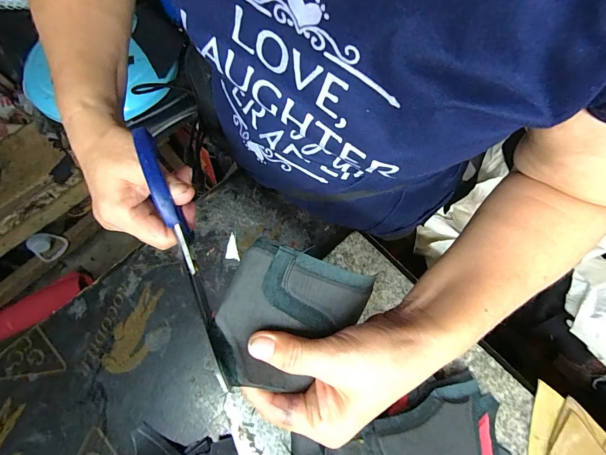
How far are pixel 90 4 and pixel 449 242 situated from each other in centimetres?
60.8

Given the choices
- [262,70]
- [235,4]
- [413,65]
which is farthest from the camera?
[262,70]

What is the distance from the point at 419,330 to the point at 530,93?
5.70 inches

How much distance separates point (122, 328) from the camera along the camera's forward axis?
0.39m

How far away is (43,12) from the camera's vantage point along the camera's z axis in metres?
0.25

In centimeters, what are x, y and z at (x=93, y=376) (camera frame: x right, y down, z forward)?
(-25.4, 18.1, 37.8)

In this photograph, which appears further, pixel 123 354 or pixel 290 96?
pixel 123 354

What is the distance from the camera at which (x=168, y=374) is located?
1.238 feet

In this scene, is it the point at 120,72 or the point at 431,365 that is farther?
the point at 120,72

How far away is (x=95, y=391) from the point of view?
374mm

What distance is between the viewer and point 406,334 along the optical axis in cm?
19.8

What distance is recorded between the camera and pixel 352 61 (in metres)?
0.18

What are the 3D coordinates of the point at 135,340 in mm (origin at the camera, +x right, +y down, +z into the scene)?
(-209, 141, 389)

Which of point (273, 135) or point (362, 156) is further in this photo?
point (273, 135)

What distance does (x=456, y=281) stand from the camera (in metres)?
0.23

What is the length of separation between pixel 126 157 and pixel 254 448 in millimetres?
312

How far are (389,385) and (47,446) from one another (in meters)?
0.41

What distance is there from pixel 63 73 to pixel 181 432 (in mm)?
372

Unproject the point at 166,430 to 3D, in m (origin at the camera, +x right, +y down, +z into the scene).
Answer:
(-0.156, 0.233, 0.357)

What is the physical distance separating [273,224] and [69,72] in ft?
0.86

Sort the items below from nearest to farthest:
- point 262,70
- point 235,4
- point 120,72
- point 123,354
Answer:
point 235,4
point 262,70
point 120,72
point 123,354

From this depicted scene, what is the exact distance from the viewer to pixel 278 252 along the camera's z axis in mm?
211

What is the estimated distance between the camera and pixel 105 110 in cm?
24.2
